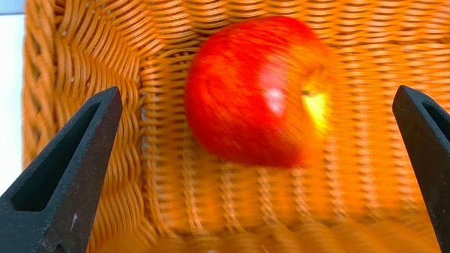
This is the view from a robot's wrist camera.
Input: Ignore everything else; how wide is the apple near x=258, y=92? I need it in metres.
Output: 0.076 metres
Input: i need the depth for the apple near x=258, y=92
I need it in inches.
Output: 6.6 inches
